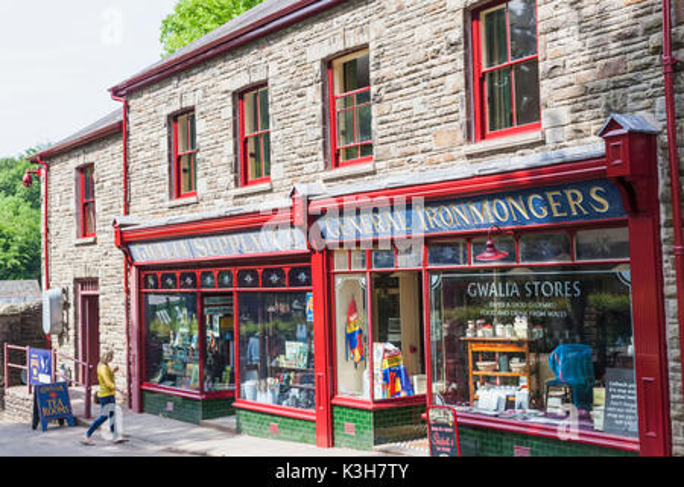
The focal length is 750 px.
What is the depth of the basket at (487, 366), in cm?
982.4
